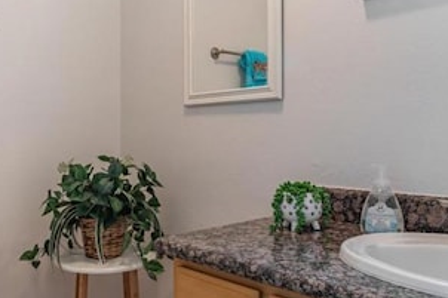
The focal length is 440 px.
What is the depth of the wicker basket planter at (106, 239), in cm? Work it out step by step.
Edge pixels: (80, 239), (126, 239)
Physical span ≈ 18.0 cm
Span in the image = 126 − 80 = 46 px
Depth = focal length × physical span / span in the image = 440 × 18.0 / 46 = 172.2 cm
